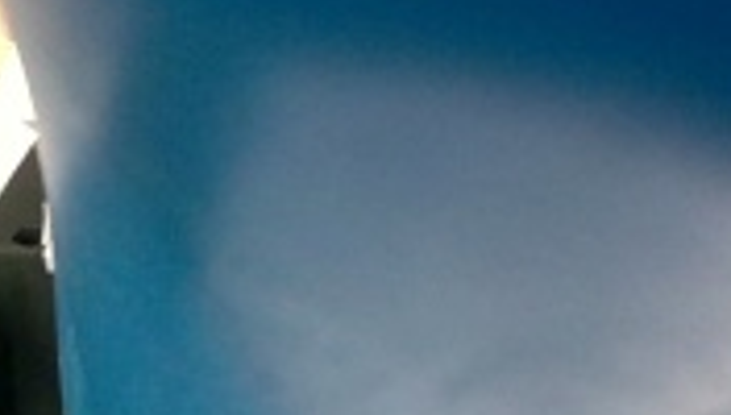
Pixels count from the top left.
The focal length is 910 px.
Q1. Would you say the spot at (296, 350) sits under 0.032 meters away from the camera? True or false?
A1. false

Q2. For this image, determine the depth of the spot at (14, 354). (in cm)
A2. 7.8 centimeters

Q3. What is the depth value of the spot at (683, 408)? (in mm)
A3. 67 millimeters

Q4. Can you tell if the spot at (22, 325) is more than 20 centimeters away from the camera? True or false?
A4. false

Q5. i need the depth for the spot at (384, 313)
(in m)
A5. 0.063 meters

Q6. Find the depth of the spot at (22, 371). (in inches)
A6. 3.1 inches

